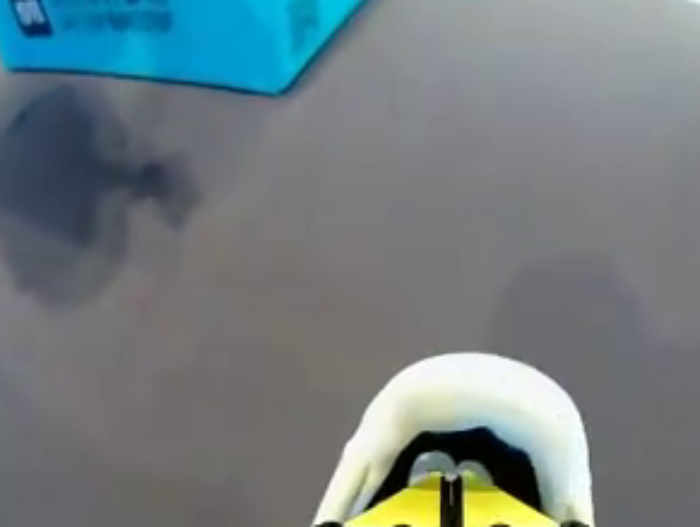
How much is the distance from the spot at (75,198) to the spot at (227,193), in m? About 0.113 m.
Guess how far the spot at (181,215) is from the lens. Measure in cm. It's 27.9 cm away.
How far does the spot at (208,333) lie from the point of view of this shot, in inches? The camera is 9.3 in from the spot at (208,333).
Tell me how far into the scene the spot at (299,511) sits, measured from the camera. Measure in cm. The camera is 18.8 cm from the spot at (299,511).
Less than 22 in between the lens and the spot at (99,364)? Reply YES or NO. YES
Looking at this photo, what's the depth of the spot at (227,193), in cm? The camera is 28.4 cm from the spot at (227,193).
